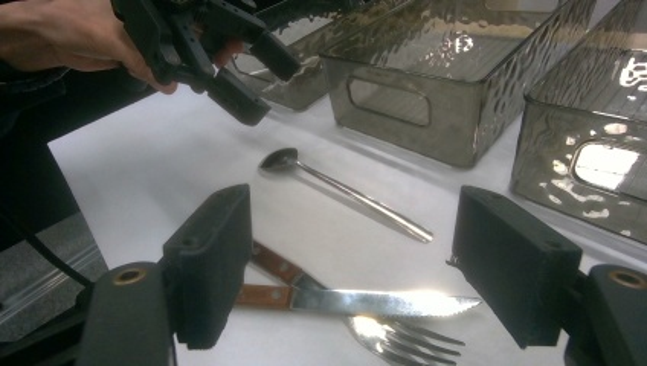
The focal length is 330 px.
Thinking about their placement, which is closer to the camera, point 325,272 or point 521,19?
point 325,272

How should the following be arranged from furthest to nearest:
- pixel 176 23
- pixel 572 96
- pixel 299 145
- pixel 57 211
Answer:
pixel 57 211, pixel 299 145, pixel 572 96, pixel 176 23

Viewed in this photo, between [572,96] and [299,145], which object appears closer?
[572,96]

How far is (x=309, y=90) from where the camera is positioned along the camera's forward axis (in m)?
0.38

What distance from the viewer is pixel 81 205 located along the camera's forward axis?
0.34 meters

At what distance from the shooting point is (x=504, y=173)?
0.25 metres

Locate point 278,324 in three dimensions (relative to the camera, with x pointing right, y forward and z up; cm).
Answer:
(-2.7, 20.1, -8.6)

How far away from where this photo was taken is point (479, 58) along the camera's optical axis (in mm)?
394

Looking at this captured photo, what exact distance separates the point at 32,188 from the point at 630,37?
1.63m

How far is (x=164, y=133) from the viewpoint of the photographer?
0.42 m

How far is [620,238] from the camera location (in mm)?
197

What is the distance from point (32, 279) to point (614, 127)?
1629 millimetres

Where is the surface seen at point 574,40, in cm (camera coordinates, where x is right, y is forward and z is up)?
(25.4, 33.2, 14.4)

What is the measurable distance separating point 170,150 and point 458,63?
0.35 m

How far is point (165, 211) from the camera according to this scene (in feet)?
1.00

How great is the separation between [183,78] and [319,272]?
15.4cm

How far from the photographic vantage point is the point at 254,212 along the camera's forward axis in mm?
279
